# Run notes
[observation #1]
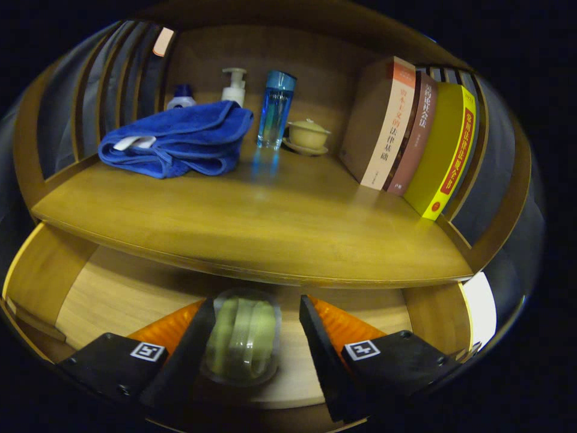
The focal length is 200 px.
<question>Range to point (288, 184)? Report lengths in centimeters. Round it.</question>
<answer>23 centimetres</answer>
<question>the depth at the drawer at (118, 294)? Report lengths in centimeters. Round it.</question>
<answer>15 centimetres</answer>
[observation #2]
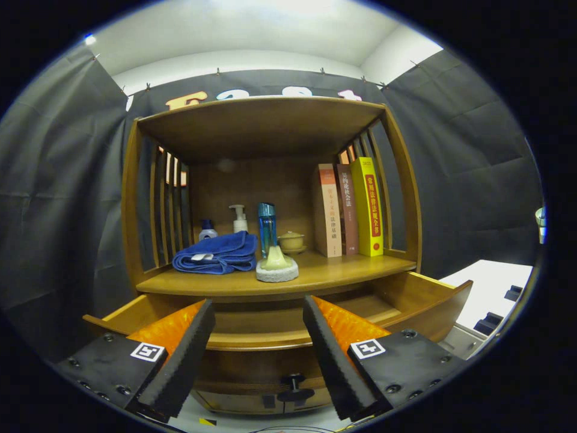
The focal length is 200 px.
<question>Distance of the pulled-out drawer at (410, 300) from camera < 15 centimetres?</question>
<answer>no</answer>
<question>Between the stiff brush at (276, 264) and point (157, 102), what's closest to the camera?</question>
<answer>the stiff brush at (276, 264)</answer>
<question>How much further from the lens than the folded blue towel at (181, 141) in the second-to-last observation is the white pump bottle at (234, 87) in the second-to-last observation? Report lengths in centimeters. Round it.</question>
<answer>13 centimetres</answer>
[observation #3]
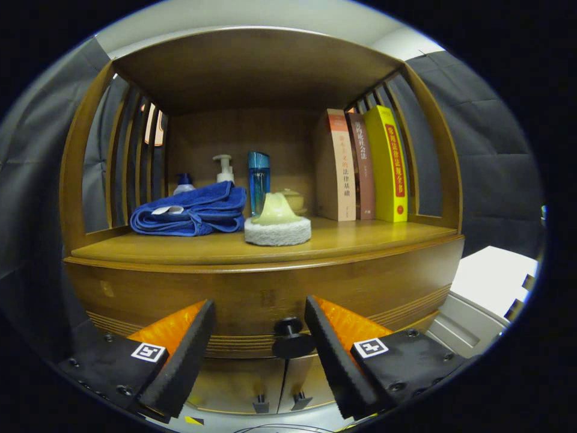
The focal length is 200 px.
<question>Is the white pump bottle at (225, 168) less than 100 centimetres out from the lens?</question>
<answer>yes</answer>
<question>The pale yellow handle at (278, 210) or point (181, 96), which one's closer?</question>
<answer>the pale yellow handle at (278, 210)</answer>
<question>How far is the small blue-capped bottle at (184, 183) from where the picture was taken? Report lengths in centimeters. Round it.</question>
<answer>46 centimetres</answer>
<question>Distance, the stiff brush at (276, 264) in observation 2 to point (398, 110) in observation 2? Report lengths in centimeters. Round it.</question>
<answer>171 centimetres</answer>
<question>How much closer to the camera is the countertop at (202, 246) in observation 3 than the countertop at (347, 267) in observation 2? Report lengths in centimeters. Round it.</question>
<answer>18 centimetres</answer>
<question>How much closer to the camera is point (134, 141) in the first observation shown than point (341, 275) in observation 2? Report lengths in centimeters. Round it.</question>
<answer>19 centimetres</answer>
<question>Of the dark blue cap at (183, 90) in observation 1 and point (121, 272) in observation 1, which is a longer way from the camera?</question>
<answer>the dark blue cap at (183, 90) in observation 1</answer>
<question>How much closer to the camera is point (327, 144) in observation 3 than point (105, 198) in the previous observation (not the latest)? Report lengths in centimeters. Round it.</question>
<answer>30 centimetres</answer>
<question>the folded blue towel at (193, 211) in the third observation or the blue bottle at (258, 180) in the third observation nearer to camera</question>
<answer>the folded blue towel</answer>
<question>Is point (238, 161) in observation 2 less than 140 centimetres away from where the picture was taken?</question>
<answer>yes</answer>
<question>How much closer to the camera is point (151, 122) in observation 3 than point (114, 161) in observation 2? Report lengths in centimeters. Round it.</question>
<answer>43 centimetres</answer>
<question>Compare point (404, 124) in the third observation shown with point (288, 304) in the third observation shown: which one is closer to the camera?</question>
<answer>point (288, 304) in the third observation shown</answer>
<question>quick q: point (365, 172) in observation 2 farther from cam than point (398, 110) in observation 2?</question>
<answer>no</answer>
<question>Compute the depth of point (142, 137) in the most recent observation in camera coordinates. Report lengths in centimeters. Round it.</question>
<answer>32 centimetres</answer>
